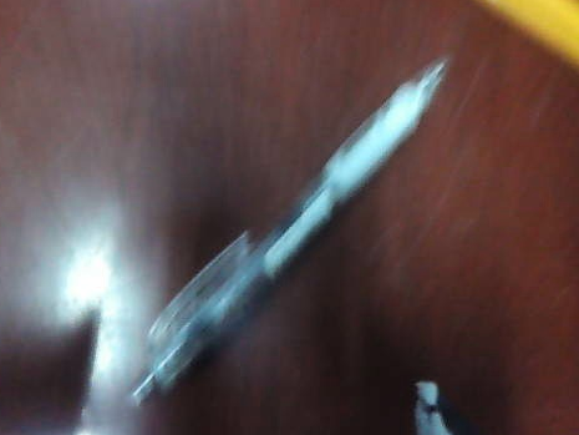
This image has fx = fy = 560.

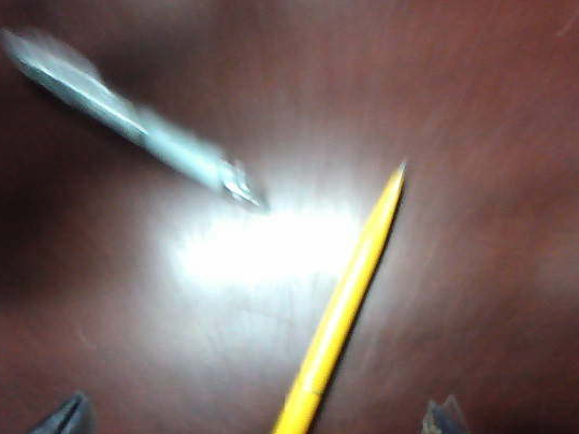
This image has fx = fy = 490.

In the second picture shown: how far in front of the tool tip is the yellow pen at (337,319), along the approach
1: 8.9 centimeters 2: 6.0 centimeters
2
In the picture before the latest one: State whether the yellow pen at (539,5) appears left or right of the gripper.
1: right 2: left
1
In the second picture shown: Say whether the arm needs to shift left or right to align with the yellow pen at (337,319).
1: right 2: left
1
